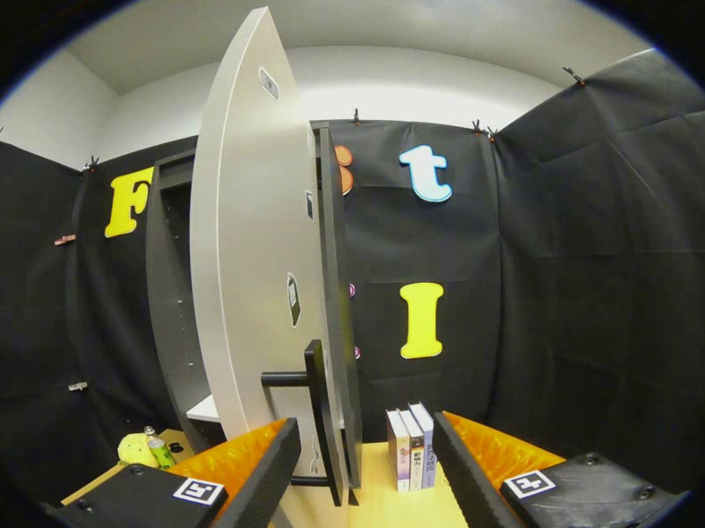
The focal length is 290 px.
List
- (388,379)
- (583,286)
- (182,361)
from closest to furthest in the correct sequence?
(182,361) → (583,286) → (388,379)

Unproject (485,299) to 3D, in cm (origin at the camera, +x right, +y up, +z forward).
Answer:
(49.5, -14.1, 100.3)

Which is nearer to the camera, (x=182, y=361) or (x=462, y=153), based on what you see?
(x=182, y=361)

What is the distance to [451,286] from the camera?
1.00m

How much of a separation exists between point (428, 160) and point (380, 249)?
0.44 m

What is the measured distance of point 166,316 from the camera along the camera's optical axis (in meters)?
0.49

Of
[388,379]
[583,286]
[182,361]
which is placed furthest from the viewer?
[388,379]

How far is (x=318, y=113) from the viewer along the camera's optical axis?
1012 mm

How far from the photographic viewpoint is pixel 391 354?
3.171 ft

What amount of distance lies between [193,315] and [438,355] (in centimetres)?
82.0

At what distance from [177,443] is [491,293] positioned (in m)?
1.31

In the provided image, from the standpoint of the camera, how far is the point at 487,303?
1.00m

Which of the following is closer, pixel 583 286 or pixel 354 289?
pixel 583 286

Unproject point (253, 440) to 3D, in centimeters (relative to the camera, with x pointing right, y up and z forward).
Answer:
(-4.8, -9.2, 10.7)

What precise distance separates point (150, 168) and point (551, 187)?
1423 mm

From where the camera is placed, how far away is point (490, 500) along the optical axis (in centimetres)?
5.3

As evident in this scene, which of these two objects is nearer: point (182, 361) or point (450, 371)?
point (182, 361)

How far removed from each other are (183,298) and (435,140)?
3.469 feet

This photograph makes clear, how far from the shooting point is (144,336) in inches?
31.71

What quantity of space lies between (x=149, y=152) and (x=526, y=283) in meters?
1.55

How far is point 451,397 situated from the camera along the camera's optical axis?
97.0 cm

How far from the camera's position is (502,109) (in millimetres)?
1096

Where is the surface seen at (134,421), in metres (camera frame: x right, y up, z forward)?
(-0.888, -0.675, 0.753)
